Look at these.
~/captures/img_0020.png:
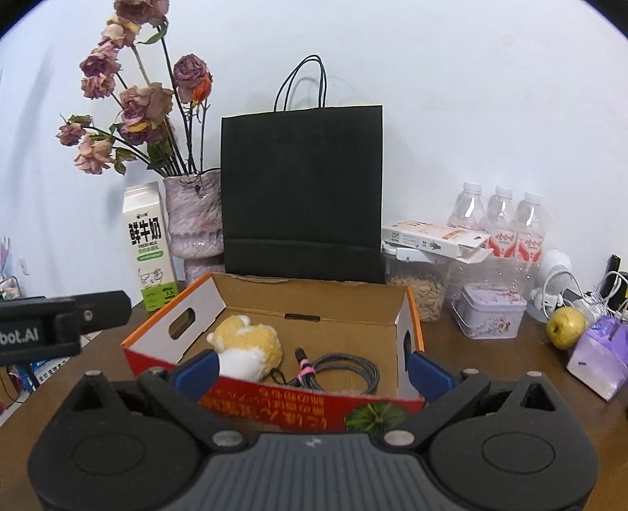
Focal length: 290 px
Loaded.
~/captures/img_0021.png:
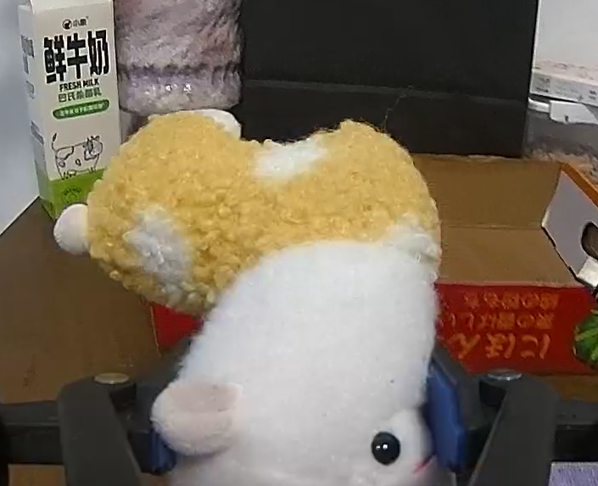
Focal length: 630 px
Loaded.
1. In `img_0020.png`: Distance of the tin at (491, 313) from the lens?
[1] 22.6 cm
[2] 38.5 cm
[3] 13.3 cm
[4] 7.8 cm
[2] 38.5 cm
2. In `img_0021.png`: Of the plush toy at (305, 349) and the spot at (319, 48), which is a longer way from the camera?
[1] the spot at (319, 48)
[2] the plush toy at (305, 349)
[1] the spot at (319, 48)
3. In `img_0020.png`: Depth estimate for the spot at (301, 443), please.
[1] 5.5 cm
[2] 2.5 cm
[1] 5.5 cm
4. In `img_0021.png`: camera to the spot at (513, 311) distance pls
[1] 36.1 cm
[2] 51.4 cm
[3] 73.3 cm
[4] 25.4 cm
[1] 36.1 cm
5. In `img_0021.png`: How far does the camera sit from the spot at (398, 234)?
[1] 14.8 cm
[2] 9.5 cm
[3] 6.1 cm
[1] 14.8 cm
